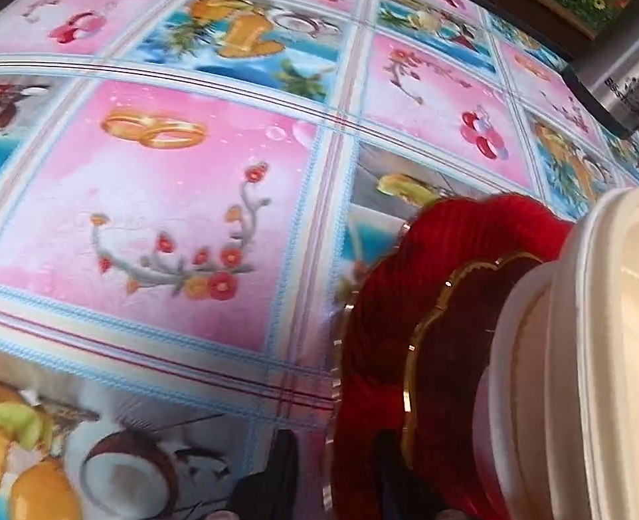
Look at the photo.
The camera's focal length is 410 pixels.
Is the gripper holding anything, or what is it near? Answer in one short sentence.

The dark gripper fingers are at the edge of a red dish with a gold rim, but it's not clear whether they are gripping it.

Is the surface at (298, 101) located more distant from the camera compared to the worktop @ (153, 206)? (yes/no)

yes

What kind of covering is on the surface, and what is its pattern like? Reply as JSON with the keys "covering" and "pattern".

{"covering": "tablecloth", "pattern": "checked squares with printed pictures"}

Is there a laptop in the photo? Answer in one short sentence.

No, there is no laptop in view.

What distance is the surface at (611, 387) from the camera at (centimeters)?

roughly 6 cm

